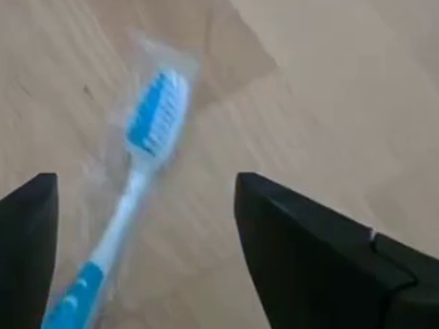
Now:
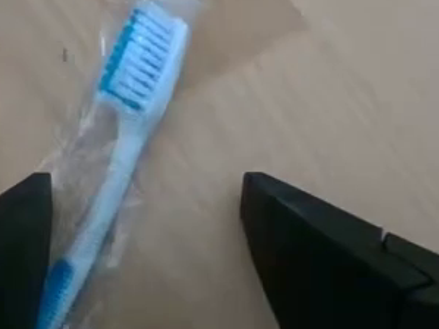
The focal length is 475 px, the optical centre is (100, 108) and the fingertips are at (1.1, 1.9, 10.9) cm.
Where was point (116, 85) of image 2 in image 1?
[140, 138]
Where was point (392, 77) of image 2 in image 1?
[335, 111]
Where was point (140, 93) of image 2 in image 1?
[156, 143]
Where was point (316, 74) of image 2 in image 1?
[280, 108]
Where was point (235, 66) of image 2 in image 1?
[220, 102]
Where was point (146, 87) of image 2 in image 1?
[160, 138]
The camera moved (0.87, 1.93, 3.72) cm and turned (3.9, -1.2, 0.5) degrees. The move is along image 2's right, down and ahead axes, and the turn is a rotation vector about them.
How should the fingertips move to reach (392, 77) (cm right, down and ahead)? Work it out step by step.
Match in image 1: (335, 111)
Lens distortion: small
Without the rotation = (335, 111) rotated by (-3.9, 1.2, -0.5) degrees = (348, 141)
Shift in y = 141 - 77 = 64 px
Pixels from centre = 141 - 108 = 33 px
Depth = (focal length * move down - pixels from centre * move ahead) / shift = (475 * 1.93 - 33 * 3.72) / 64 = (916.75 - 122.76) / 64 = 793.99 / 64 = 12.4 cm
Right of the camera = (x - centre x) * depth / focal length = (392 - 100) * 12.4 / 475 = 7.6 cm
Down from the camera = (y - centre y) * depth / focal length = (77 - 108) * 12.4 / 475 = -0.8 cm
From the fingertips = (right, down, depth) - fingertips = (7.6, -0.8, 12.4) - (1.1, 1.9, 10.9) = (6.5, -2.7, 1.5) cm
Between the fingers? no
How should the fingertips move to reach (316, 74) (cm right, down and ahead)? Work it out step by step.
Match in image 1: (280, 108)
Lens distortion: small
Without the rotation = (280, 108) rotated by (-3.9, 1.2, -0.5) degrees = (292, 139)
Shift in y = 139 - 74 = 65 px
Pixels from centre = 139 - 108 = 31 px
Depth = (focal length * move down - pixels from centre * move ahead) / shift = (475 * 1.93 - 31 * 3.72) / 65 = (916.75 - 115.32) / 65 = 801.43 / 65 = 12.3 cm
Right of the camera = (x - centre x) * depth / focal length = (316 - 100) * 12.3 / 475 = 5.6 cm
Down from the camera = (y - centre y) * depth / focal length = (74 - 108) * 12.3 / 475 = -0.9 cm
From the fingertips = (right, down, depth) - fingertips = (5.6, -0.9, 12.3) - (1.1, 1.9, 10.9) = (4.5, -2.8, 1.4) cm
Between the fingers? no
